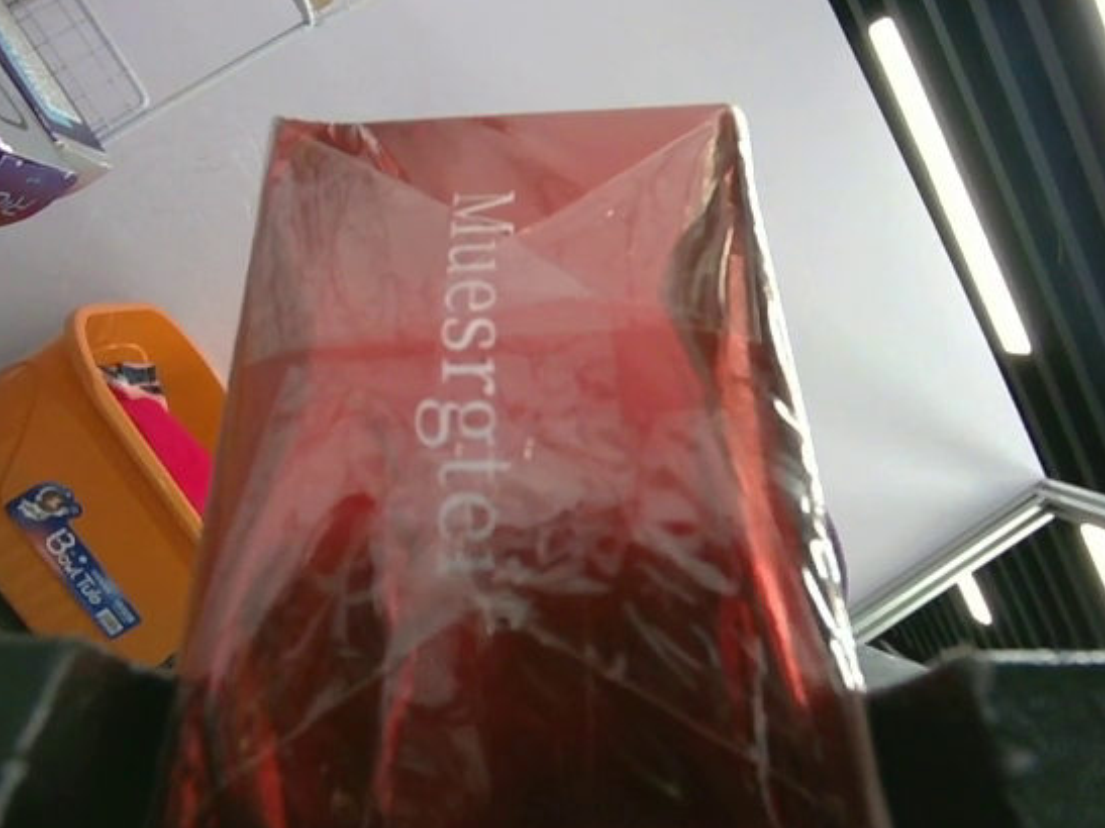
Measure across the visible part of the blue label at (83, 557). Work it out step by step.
Physical size ≈ 11.8 cm
Edges: (29, 489), (135, 624)
Size in pixels = sqrt((135 - 29)^2 + (624 - 489)^2) = 172 px
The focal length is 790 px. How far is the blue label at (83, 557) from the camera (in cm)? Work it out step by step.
Distance from the camera = focal length * physical size / size in pixels = 790 * 11.8 / 172 = 54.2 cm
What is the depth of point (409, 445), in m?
0.074
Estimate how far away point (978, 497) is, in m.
0.983
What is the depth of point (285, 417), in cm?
7.8
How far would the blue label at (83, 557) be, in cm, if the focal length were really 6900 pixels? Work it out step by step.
Distance from the camera = focal length * physical size / size in pixels = 6900 * 11.8 / 172 = 473.4 cm
